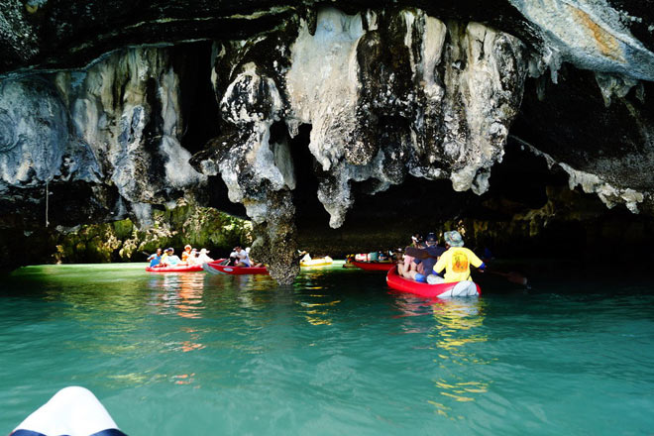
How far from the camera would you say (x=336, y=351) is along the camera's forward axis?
464cm

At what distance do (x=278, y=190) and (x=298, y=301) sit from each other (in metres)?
2.40

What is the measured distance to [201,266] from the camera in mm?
19797

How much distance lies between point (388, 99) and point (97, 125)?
17.1ft

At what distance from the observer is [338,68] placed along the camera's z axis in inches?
255

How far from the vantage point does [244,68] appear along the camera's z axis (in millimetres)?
6676

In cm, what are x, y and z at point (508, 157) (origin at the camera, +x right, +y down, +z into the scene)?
(430, -144, 1023)

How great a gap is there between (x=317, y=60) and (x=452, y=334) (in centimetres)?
434

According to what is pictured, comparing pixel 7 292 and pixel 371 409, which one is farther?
pixel 7 292

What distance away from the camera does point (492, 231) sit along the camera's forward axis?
75.3ft

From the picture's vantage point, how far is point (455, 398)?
3264 millimetres

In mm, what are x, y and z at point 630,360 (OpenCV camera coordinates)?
(2914, 1364, 4152)

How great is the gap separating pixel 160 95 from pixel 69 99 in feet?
4.89

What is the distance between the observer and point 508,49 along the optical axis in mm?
5625

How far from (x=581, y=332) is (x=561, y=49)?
343 cm

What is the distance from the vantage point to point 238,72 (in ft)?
22.0

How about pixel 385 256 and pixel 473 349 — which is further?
pixel 385 256

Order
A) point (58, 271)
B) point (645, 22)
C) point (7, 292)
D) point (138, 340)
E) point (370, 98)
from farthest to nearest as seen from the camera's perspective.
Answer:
1. point (58, 271)
2. point (7, 292)
3. point (370, 98)
4. point (138, 340)
5. point (645, 22)

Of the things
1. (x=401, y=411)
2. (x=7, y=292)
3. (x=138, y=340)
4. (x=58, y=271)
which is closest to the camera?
(x=401, y=411)

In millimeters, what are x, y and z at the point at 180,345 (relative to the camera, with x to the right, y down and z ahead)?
(-1694, 1476, 5016)

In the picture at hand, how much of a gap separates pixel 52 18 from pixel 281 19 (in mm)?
2909

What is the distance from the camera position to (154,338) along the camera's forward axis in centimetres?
544
